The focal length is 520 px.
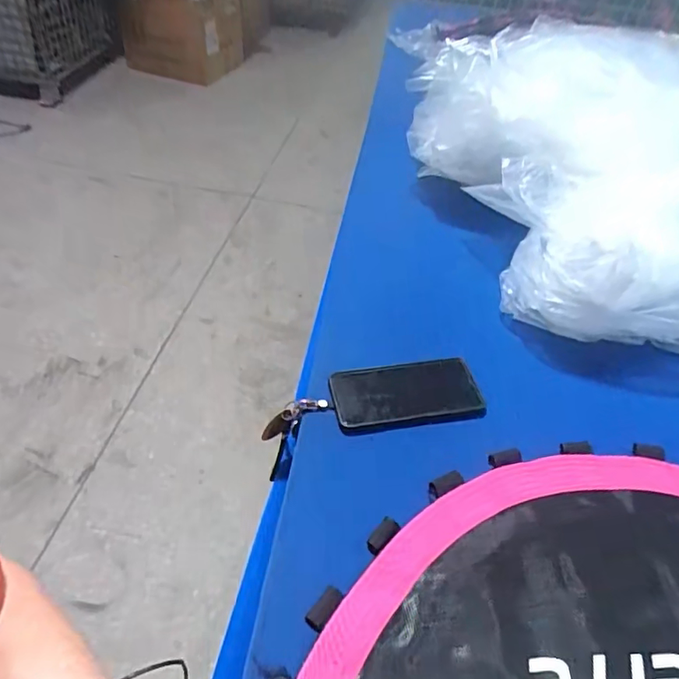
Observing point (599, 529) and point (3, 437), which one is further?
point (3, 437)

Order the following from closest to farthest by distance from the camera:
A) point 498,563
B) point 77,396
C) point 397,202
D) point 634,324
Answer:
point 498,563, point 634,324, point 397,202, point 77,396

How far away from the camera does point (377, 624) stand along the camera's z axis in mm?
416

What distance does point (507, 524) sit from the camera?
48.4cm

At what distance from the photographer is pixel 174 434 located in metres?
1.385

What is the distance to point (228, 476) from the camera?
1.308 meters

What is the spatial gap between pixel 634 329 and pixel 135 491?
1.136 meters

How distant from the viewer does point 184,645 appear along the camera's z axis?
40.23 inches

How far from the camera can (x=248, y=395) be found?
60.25 inches

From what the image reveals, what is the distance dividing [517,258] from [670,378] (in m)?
0.236

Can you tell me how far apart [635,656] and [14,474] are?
4.403 feet

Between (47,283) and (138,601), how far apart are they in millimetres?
1242

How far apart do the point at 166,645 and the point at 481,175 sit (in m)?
1.046

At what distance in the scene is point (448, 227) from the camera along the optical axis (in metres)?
0.857

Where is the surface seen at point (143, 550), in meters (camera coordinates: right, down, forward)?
(-0.443, 0.478, 1.173)

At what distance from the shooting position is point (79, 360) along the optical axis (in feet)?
5.135

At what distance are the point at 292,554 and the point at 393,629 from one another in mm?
104

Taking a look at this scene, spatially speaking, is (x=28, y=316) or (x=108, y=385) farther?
(x=28, y=316)

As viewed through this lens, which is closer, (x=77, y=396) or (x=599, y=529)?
(x=599, y=529)

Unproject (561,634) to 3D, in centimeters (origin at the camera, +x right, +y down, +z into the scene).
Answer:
(18.2, 24.1, 42.5)

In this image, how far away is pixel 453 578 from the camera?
17.61 inches

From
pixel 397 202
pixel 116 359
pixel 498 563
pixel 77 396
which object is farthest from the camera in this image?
pixel 116 359

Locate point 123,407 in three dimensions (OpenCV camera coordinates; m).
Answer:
(-0.590, 0.186, 1.416)
